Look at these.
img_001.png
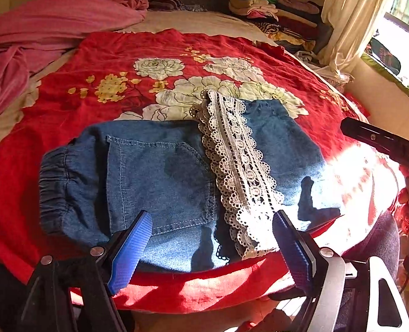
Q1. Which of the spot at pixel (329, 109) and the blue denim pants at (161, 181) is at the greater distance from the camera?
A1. The spot at pixel (329, 109)

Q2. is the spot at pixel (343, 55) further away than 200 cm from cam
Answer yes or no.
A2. No

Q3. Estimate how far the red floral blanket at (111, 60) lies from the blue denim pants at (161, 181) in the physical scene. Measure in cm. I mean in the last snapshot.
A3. 36.3 cm

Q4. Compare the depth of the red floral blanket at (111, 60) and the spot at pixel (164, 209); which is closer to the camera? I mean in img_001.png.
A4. The spot at pixel (164, 209)

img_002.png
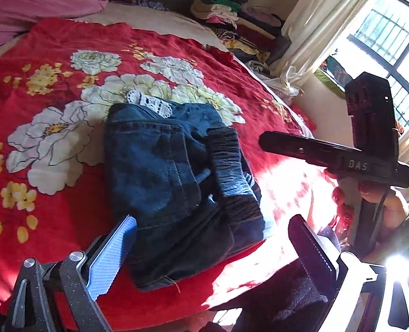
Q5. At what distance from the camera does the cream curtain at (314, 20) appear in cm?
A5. 121.9 cm

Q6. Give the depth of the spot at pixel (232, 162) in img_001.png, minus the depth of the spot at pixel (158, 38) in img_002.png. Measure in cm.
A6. -33.4 cm

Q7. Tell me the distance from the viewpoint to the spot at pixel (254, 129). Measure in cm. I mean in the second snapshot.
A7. 36.7 cm

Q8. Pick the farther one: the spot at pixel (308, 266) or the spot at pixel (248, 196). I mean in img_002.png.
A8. The spot at pixel (248, 196)

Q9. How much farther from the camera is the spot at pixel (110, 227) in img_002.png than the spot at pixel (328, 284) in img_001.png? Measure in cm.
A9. 10.7 cm

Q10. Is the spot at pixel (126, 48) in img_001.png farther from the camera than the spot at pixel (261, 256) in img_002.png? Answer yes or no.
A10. Yes

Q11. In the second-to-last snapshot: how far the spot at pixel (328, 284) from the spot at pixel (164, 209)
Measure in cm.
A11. 14.5 cm

